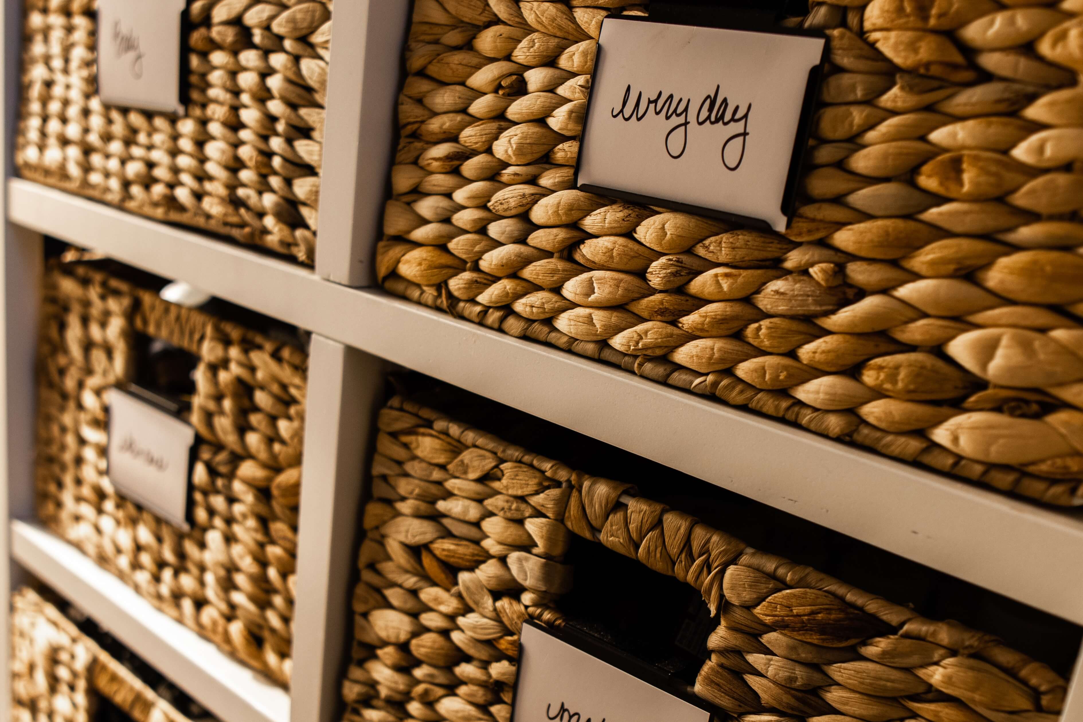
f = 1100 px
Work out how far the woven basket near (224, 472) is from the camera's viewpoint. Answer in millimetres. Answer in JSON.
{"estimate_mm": 807}

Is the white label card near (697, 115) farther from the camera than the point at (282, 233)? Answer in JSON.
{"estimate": false}

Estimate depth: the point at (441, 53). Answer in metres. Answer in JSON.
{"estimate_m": 0.656}

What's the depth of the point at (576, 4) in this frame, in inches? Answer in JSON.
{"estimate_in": 23.4}

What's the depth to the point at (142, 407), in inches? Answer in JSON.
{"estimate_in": 33.6}

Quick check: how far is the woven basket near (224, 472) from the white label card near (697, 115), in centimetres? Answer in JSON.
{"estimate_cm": 44.6}

